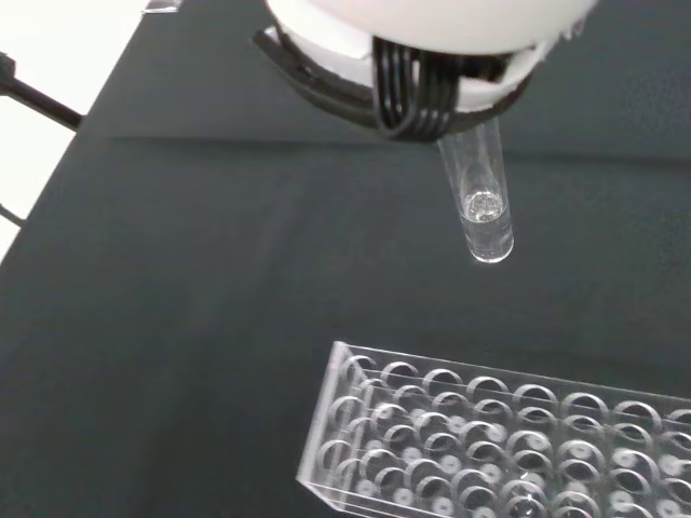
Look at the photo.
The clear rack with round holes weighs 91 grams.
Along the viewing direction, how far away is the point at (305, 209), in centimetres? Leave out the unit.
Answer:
53.5
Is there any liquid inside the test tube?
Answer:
Yes, there is.
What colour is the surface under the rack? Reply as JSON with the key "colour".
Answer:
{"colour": "dark grey"}
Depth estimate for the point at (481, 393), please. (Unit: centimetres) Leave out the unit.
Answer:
38.9
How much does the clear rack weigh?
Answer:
91 grams
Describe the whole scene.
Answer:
A gripper reaches in from the top of the view with a clear test tube at its tip. Below it, a transparent rack with rows of round holes sits on a plain cloth-like surface.
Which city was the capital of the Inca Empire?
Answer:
Cusco
